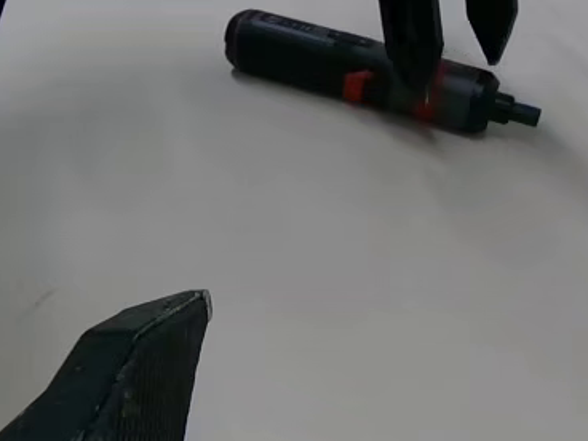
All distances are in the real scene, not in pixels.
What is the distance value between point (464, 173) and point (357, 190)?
58mm

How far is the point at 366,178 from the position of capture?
301mm

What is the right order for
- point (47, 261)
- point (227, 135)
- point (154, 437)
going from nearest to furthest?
1. point (154, 437)
2. point (47, 261)
3. point (227, 135)

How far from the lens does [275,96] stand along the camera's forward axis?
0.36 metres

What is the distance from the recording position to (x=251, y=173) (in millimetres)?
301

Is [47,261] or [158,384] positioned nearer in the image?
[158,384]

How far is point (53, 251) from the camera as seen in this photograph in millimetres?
258

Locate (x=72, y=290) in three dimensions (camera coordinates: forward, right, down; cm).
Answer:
(24.2, -8.2, 2.6)

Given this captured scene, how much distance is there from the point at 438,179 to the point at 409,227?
0.04 m

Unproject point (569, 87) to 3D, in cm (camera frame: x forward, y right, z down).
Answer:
(38.9, 17.7, -8.6)

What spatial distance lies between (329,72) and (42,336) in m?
0.20

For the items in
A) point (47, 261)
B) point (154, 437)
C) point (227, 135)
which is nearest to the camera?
point (154, 437)

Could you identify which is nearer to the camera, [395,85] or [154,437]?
[154,437]

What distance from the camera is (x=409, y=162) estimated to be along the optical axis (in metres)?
0.31

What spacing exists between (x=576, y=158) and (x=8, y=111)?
0.977ft

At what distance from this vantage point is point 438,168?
1.018 ft

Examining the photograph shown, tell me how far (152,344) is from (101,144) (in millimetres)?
255

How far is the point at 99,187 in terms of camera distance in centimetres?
29.1

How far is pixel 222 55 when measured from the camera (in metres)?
0.39

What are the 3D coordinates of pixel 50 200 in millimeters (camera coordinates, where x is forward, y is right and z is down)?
(284, -104, -8)

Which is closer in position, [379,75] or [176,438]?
[176,438]

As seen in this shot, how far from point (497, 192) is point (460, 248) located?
0.162ft

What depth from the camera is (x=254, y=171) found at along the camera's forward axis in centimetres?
30.2
